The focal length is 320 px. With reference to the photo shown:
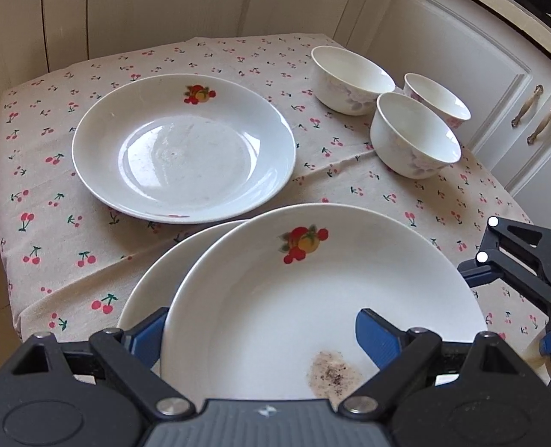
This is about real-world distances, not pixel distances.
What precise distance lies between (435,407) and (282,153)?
224mm

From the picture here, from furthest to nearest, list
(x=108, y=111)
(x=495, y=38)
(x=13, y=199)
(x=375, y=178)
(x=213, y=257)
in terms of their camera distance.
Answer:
(x=495, y=38) > (x=375, y=178) > (x=108, y=111) > (x=13, y=199) > (x=213, y=257)

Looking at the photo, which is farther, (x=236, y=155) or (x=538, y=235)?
(x=236, y=155)

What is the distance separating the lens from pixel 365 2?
0.754m

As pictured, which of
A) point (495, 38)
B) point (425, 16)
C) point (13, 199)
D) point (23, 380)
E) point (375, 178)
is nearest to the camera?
point (23, 380)

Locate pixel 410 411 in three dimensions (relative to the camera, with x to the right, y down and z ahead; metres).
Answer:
(0.028, 0.038, 0.053)

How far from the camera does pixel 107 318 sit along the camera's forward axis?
6.56 inches

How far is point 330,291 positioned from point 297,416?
121 mm

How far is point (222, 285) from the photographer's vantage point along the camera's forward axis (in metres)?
0.147

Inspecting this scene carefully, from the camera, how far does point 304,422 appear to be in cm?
5.3

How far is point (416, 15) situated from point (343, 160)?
0.692 metres

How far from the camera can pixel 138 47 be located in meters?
0.550

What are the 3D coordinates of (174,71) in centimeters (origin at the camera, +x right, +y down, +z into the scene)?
(-11.8, -18.2, 33.6)

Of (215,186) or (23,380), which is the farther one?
(215,186)

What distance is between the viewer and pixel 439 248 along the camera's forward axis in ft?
0.893

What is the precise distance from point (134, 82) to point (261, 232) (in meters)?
0.203

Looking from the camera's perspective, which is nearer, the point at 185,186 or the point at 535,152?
the point at 185,186

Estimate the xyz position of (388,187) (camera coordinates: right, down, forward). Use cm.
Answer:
(11.2, -3.7, 30.3)

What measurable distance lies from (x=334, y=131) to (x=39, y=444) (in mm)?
350

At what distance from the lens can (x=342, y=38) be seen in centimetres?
88.1

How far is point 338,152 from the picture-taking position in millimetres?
314

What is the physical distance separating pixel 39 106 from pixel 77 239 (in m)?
0.187

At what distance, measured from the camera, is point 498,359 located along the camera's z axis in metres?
0.074
